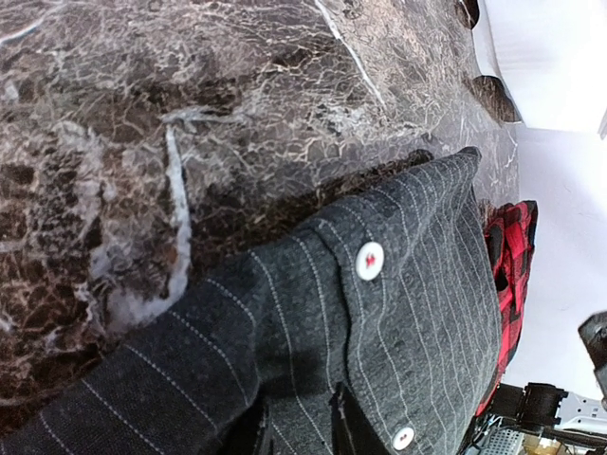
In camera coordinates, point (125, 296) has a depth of 70 millimetres.
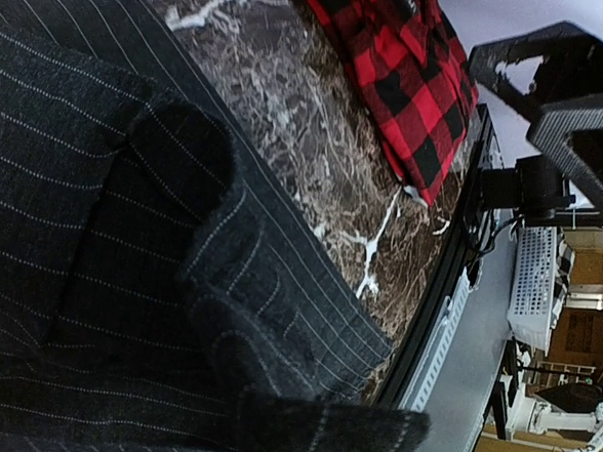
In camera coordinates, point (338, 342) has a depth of 245 millimetres.
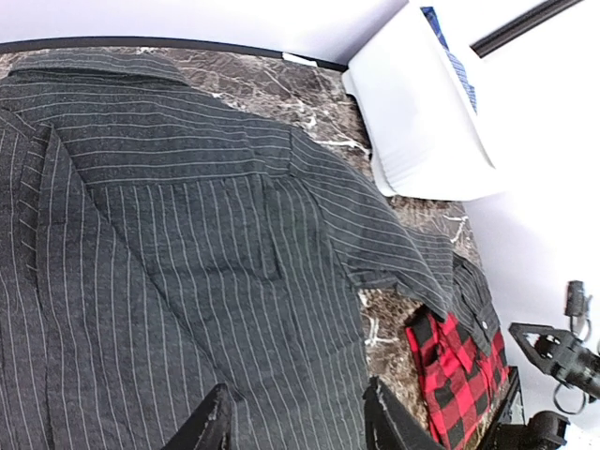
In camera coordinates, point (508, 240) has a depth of 600 millimetres.
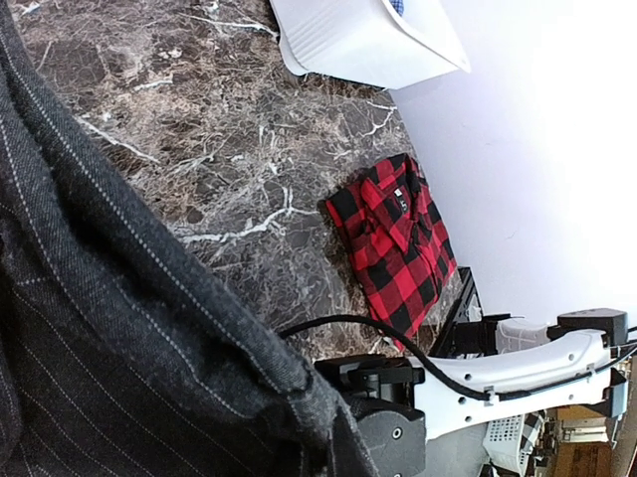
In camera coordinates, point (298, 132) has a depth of 404 millimetres.
